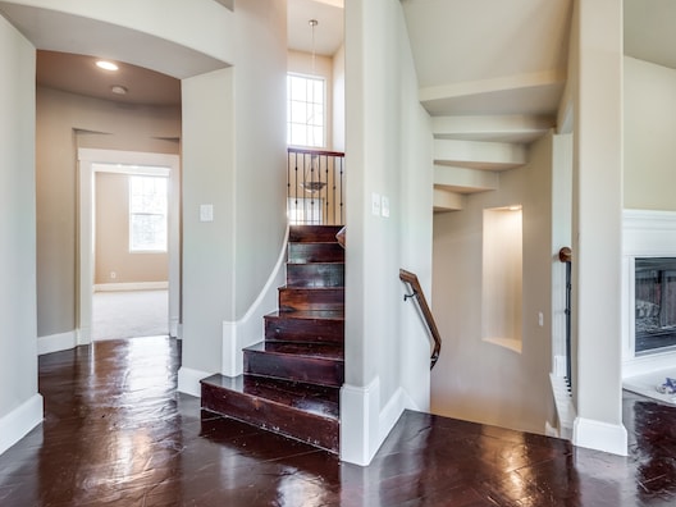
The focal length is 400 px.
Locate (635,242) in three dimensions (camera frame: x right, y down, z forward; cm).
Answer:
(276, -10, 357)

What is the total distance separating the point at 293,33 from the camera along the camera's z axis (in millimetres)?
6035

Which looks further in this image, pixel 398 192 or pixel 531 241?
pixel 531 241

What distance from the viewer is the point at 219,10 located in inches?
113

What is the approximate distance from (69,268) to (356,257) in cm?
395

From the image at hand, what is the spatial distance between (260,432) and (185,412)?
65cm

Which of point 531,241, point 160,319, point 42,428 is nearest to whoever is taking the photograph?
point 42,428

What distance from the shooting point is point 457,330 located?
487 cm

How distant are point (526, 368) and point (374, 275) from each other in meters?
2.59

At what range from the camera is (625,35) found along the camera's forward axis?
3368 millimetres

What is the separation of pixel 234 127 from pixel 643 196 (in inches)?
152

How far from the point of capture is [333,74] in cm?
673

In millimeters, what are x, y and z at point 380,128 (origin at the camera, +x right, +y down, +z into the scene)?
(255, -731, 2330)

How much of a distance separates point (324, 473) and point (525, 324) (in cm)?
279

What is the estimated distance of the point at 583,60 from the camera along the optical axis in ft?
7.21

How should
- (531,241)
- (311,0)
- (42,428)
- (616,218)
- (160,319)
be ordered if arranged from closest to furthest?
1. (616,218)
2. (42,428)
3. (531,241)
4. (311,0)
5. (160,319)

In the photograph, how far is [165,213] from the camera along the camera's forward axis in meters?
10.6

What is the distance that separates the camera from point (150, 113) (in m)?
4.93

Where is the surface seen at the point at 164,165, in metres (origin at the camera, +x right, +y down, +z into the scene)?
(-2.12, -1.08, 5.04)

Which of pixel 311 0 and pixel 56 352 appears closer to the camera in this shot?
pixel 56 352

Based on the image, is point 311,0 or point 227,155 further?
point 311,0

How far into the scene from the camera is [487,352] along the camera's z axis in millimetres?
4504

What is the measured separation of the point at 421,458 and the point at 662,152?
12.8 feet
